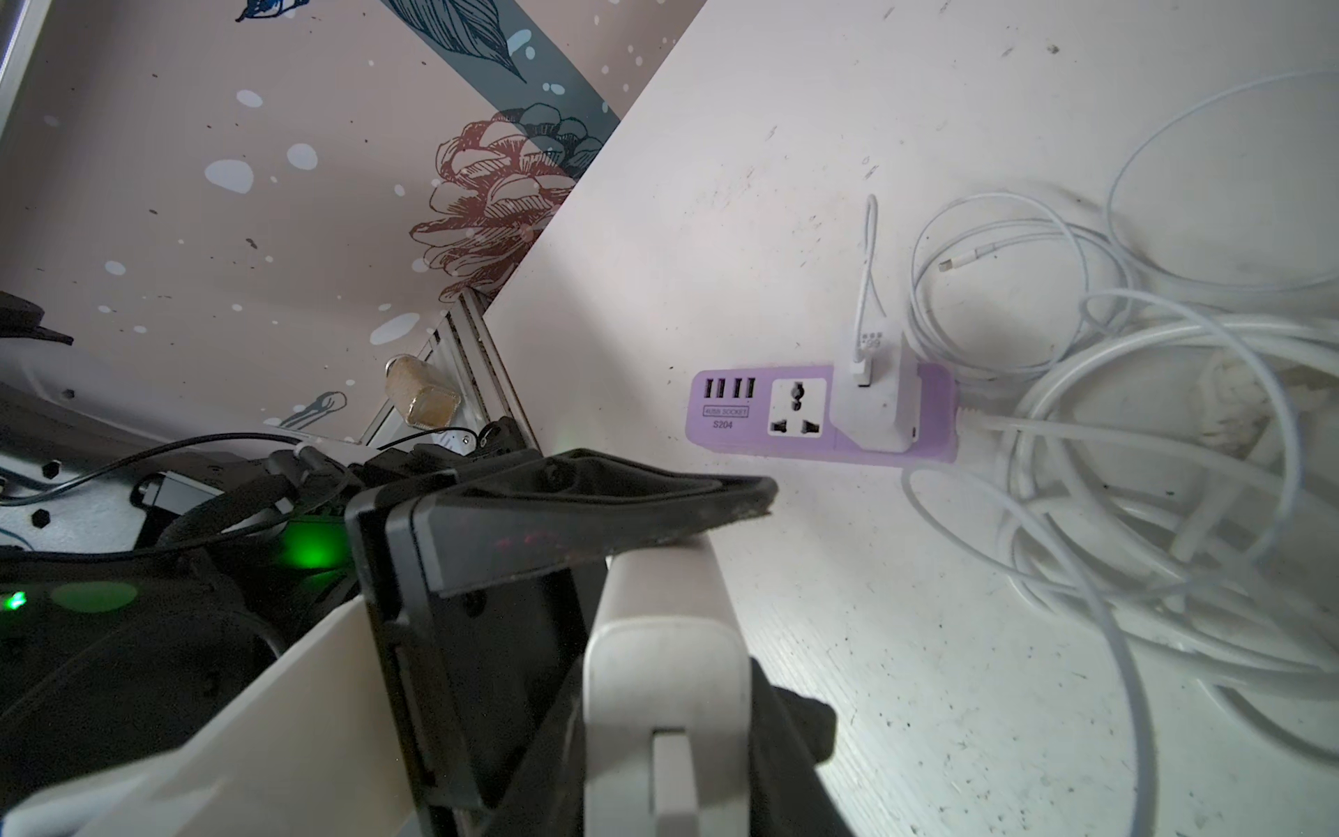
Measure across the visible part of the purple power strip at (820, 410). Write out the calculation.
Real size ~ 5.3 cm
Endpoints: (820, 365), (822, 460)
Apparent size = sqrt((822 - 820)**2 + (460 - 365)**2) = 95 px
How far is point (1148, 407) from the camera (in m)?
0.22
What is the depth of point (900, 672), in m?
0.25
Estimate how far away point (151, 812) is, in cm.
6.4
